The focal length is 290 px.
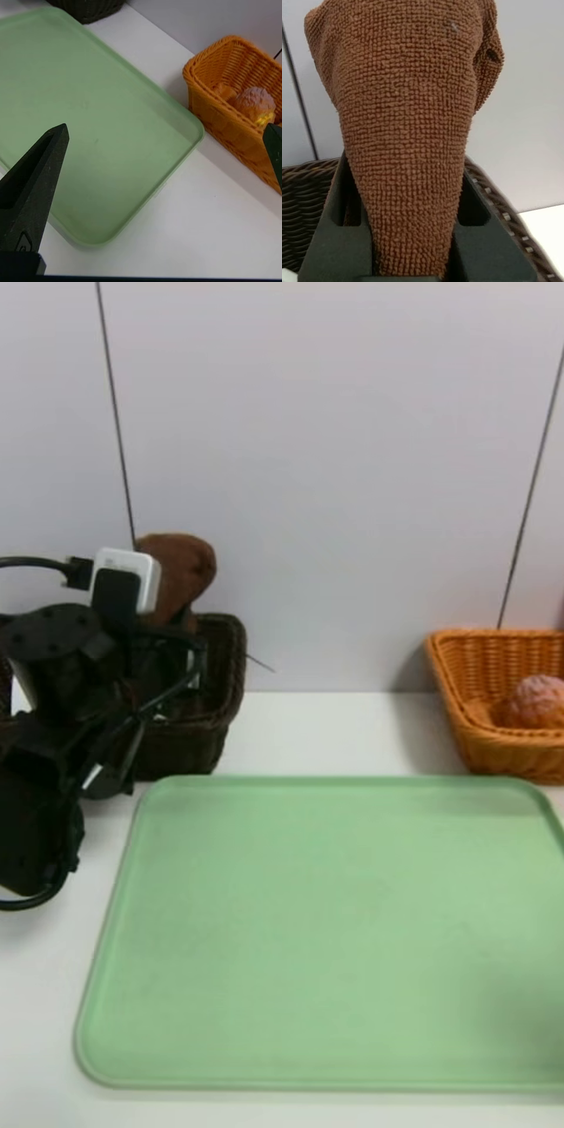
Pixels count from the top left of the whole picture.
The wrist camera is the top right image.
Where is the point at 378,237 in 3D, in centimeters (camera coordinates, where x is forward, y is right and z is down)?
(6.9, -1.1, 2.4)

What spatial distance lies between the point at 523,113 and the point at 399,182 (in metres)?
0.215

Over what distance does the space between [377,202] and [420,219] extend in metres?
0.011

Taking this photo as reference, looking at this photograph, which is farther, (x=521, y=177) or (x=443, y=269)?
(x=521, y=177)

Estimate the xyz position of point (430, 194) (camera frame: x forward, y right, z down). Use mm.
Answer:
(67, 2, 12)

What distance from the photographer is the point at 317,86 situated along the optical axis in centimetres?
19.5

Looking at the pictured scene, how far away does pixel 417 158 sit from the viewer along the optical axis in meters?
0.065

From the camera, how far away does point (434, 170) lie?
67mm

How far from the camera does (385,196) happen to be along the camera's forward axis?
0.218 ft

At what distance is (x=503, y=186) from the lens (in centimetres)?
29.5

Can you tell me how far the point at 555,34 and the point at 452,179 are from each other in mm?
204

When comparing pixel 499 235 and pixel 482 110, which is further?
pixel 482 110

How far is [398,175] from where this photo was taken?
0.213ft

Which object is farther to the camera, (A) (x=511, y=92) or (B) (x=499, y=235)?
(A) (x=511, y=92)

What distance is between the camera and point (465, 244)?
0.245 ft

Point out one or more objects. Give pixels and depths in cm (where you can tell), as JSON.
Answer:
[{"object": "brown towel", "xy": [399, 98]}, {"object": "white pen", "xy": [284, 278], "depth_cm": 21.5}]

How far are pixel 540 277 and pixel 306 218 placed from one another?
172 mm

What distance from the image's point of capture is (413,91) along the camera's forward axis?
0.205ft
